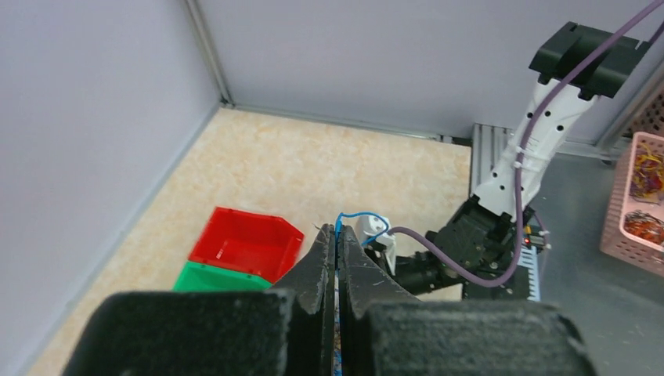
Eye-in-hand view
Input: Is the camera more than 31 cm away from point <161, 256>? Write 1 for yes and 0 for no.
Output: 1
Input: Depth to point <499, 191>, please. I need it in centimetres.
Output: 44 cm
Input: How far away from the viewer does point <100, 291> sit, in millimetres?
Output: 658 mm
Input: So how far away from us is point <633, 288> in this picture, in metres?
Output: 0.61 m
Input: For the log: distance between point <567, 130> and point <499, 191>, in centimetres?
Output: 10 cm
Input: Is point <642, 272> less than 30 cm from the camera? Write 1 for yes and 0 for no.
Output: 0
